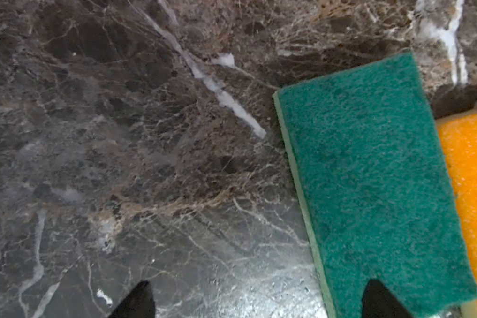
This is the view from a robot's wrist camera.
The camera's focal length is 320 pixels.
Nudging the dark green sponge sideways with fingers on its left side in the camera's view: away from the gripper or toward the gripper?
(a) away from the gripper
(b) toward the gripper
(a) away from the gripper

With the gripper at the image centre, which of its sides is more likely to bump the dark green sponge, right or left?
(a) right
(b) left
(a) right

